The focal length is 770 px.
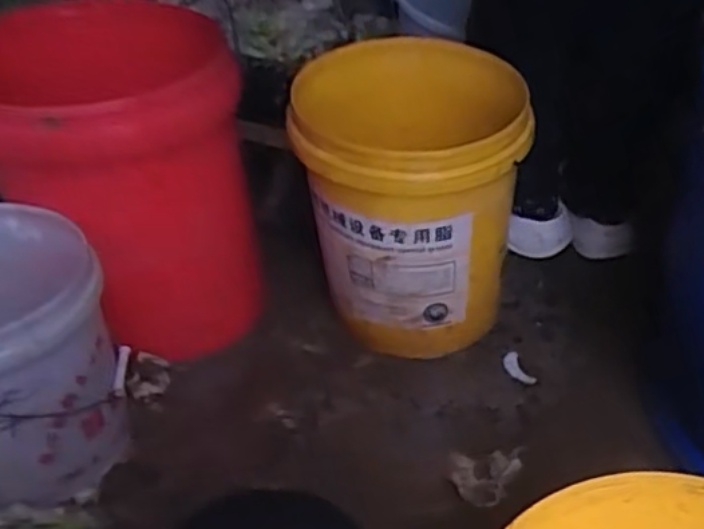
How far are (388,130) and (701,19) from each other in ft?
1.744

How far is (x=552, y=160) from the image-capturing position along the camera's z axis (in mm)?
1257

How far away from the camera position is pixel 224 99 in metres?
0.949

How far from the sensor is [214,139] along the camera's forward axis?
3.066 feet

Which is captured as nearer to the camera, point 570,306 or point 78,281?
point 78,281

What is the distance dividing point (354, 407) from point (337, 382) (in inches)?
2.44

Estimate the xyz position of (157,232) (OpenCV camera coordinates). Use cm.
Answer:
(-22.2, -3.3, 97.6)

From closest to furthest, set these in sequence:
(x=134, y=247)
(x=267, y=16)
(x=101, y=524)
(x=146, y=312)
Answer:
(x=101, y=524), (x=134, y=247), (x=146, y=312), (x=267, y=16)

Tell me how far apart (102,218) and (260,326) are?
0.279 meters

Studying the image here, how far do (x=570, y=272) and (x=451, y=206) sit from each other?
1.362 feet

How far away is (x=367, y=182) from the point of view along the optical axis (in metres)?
0.915

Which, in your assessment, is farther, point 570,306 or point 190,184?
point 570,306

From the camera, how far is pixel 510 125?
908mm

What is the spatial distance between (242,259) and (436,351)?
29.8 centimetres

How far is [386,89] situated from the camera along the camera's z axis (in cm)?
113.7

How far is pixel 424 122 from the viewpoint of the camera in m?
1.160

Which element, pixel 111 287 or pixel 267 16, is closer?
pixel 111 287

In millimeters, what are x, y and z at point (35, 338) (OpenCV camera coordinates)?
(-293, 74, 791)

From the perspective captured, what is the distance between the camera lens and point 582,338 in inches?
43.69

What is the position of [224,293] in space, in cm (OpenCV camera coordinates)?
(-16.2, 4.2, 105.6)

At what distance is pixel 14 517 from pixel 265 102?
73.4 cm

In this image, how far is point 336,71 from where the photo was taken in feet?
3.673

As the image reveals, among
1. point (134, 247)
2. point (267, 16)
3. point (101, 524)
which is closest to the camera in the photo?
point (101, 524)
